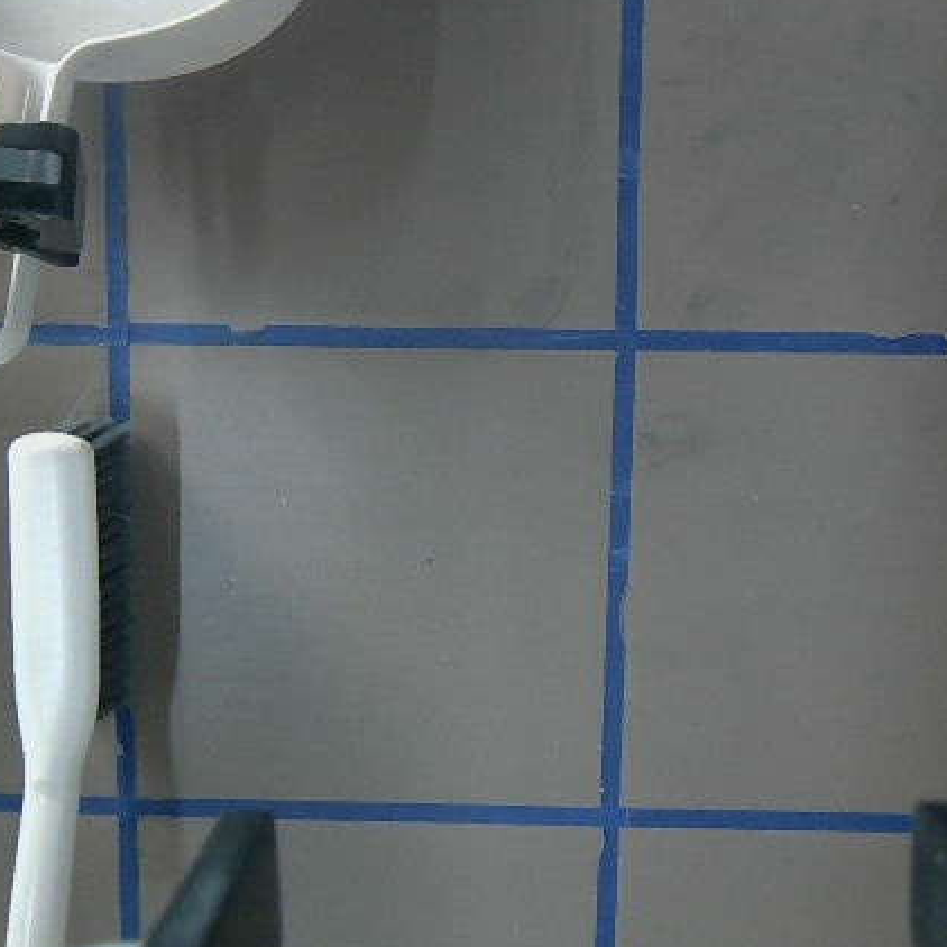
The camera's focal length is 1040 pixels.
<question>Hey, is the thin handle at [21, 88] within 16cm of your fingertips right now? (Y/N)</question>
<answer>N</answer>
